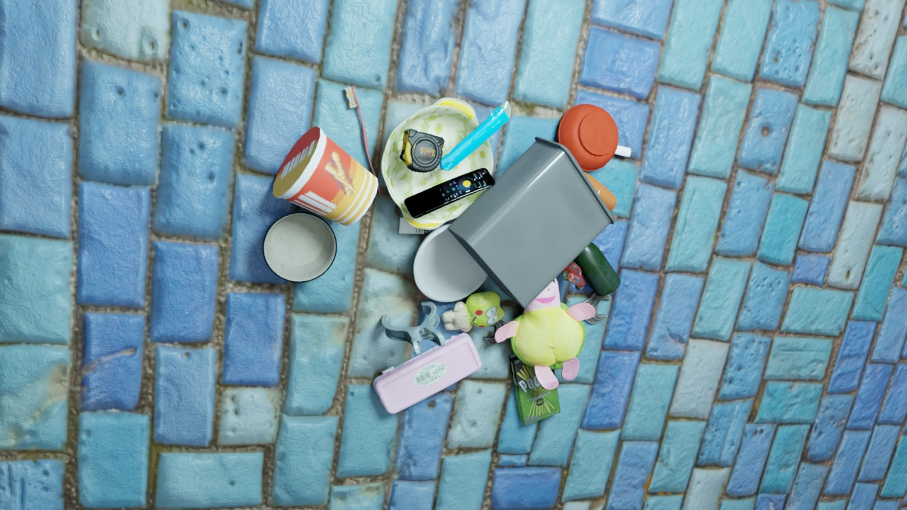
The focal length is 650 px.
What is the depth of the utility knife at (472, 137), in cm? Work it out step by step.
Edges: (442, 169), (510, 106)
Physical size across the line of sight ≈ 15.1 cm
Size in pixels = √((510 - 442)² + (169 - 106)²) = 93 px
Distance = focal length × physical size / size in pixels = 650 × 15.1 / 93 = 105.5 cm
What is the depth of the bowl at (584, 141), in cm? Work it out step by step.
Edges: (566, 111), (610, 160)
Physical size across the line of sight ≈ 11.6 cm
Size in pixels = √((610 - 566)² + (160 - 111)²) = 66 px
Distance = focal length × physical size / size in pixels = 650 × 11.6 / 66 = 114.2 cm
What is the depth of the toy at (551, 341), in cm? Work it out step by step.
Edges: (587, 301), (525, 364)
Physical size across the line of sight ≈ 16.4 cm
Size in pixels = √((587 - 525)² + (364 - 301)²) = 88 px
Distance = focal length × physical size / size in pixels = 650 × 16.4 / 88 = 121.1 cm
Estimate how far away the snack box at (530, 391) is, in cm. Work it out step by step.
Edges: (515, 356), (526, 425)
Physical size across the line of sight ≈ 13.9 cm
Size in pixels = √((526 - 515)² + (425 - 356)²) = 70 px
Distance = focal length × physical size / size in pixels = 650 × 13.9 / 70 = 129.1 cm
